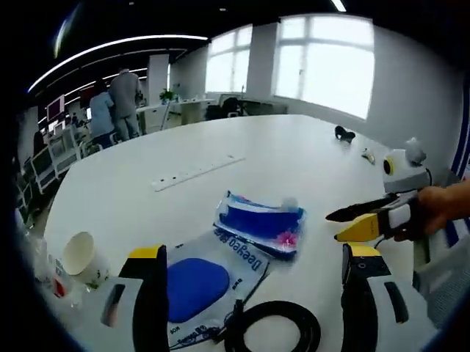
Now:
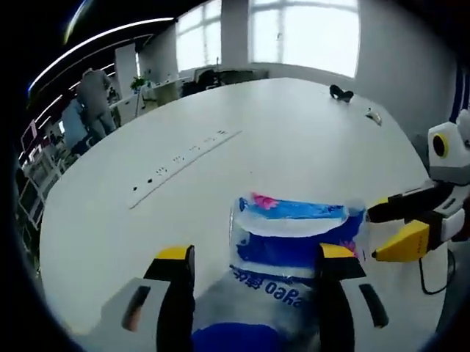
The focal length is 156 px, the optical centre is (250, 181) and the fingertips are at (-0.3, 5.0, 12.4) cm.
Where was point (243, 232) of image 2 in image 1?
[225, 206]
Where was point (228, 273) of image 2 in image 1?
[211, 231]
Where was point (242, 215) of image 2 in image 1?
[227, 199]
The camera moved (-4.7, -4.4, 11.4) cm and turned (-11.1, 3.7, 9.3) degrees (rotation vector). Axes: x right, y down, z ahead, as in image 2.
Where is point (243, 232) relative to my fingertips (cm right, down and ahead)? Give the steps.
Match in image 1: (225, 206)
Lens distortion: small
Corrected for the turn = (225, 206) rotated by (11.1, -3.7, -9.3) degrees = (217, 180)
Parallax in y = 180 − 232 = -52 px
Pixels from centre = 180 − 181 = -1 px
Depth = (focal length × move down − pixels from centre × move ahead) / parallax = (156 × (-4.4) − (-1) × 11.4) / (-52) = (-686.4 − (-11.4)) / (-52) = -675 / (-52) = 13.0 cm
Right of the camera ≈ -0.6 cm
Down from the camera ≈ 4.5 cm
From the fingertips = (right, down, depth) − fingertips = (-0.6, 4.5, 13.0) − (-0.3, 5.0, 12.4) = (-0.3, -0.5, 0.6) cm
Between the fingers? maybe
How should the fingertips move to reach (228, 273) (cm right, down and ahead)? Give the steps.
Match in image 1: (211, 231)
Lens distortion: too large to triangulate
Depth ≈ 13.2 cm
Right of the camera ≈ -2.1 cm
Down from the camera ≈ 9.1 cm
From the fingertips = (right, down, depth) − fingertips = (-2.1, 9.1, 13.2) − (-0.3, 5.0, 12.4) = (-1.8, 4.1, 0.8) cm
Between the fingers? no
